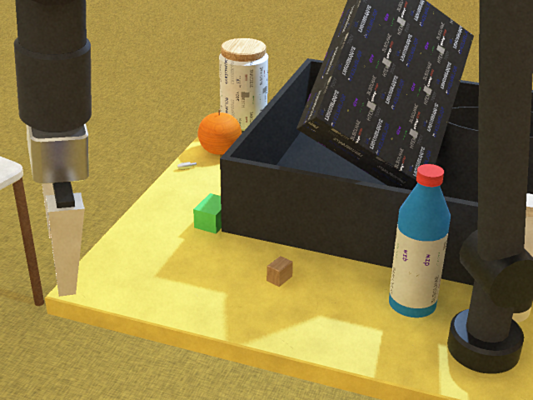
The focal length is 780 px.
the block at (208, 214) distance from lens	111cm
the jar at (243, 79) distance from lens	135cm
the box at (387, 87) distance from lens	107cm
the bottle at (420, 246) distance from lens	91cm
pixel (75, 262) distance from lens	64cm
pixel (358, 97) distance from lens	104cm
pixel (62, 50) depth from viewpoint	56cm
